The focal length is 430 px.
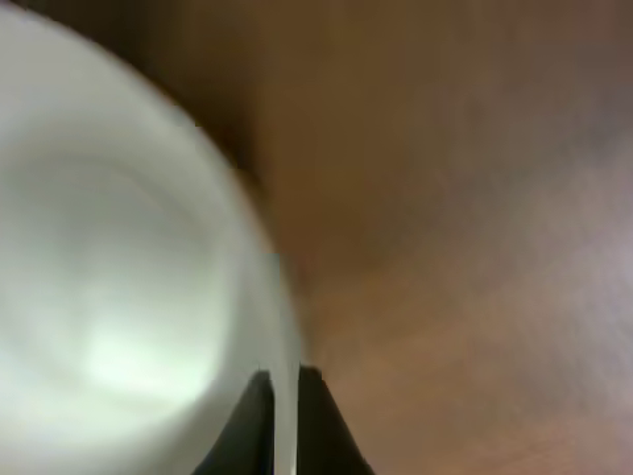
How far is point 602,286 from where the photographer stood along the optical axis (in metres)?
0.133

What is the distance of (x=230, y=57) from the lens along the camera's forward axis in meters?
0.138

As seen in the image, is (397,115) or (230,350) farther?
(230,350)

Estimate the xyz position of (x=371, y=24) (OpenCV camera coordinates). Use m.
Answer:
(0.016, -0.063, 0.128)

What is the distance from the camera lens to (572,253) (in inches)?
5.22

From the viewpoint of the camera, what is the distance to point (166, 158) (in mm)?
144

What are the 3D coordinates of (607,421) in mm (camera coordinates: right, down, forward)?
(91, 58, 144)

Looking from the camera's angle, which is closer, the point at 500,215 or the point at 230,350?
the point at 500,215

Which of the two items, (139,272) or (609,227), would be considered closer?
(609,227)

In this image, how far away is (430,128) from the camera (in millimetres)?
131

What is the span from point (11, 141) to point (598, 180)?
192 mm

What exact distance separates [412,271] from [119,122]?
11.1 cm

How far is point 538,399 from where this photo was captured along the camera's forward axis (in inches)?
5.77

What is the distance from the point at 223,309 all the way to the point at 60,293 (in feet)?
0.221

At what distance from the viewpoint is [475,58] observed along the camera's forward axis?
0.124 m

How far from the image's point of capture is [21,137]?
145 mm

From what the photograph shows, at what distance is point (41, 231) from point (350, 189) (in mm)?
118
